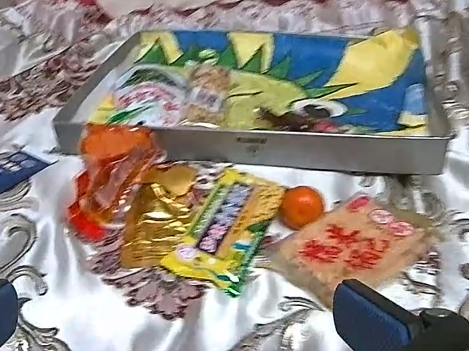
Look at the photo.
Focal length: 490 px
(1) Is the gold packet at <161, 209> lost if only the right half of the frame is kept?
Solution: Yes
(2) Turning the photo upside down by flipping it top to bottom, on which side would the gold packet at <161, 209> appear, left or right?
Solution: Left
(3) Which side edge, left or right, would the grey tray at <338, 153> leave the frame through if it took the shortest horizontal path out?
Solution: Right
